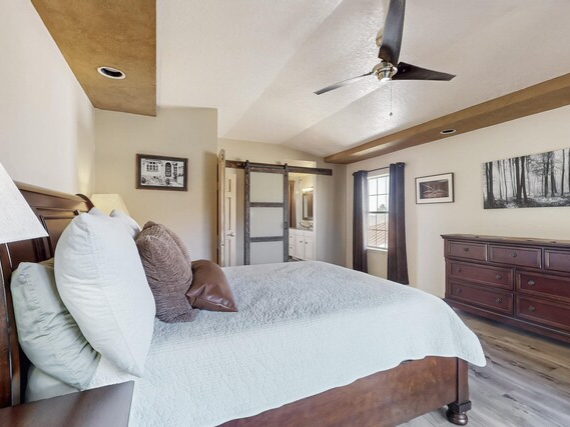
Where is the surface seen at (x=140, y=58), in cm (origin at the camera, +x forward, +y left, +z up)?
(205, 108, 116)

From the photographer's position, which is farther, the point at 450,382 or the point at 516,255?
the point at 516,255

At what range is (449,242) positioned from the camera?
3.41 metres

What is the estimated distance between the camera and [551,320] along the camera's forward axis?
99.7 inches

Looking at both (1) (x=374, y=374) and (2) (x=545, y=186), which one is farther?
(2) (x=545, y=186)

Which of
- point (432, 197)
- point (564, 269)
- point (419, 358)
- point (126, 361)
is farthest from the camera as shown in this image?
point (432, 197)

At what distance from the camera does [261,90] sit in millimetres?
3172

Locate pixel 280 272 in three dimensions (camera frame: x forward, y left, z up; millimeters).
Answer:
(2299, 33, -498)

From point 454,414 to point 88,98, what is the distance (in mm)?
3919

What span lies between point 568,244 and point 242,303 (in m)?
2.90

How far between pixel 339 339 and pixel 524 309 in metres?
2.60

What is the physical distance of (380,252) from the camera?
5107 mm

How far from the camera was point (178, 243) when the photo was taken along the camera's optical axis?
1.74 meters

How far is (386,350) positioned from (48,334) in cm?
139

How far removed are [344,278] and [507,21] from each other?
2.29 metres

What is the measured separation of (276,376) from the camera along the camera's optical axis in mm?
1147

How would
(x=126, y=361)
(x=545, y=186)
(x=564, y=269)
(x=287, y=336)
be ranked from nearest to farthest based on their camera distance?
(x=126, y=361) < (x=287, y=336) < (x=564, y=269) < (x=545, y=186)

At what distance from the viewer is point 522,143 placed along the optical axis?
3078mm

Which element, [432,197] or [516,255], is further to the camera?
[432,197]

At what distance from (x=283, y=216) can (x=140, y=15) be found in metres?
4.18

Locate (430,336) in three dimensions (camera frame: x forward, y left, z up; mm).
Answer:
(1530, -818, -693)

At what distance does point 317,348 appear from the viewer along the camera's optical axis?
1.25 meters

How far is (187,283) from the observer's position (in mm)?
1357
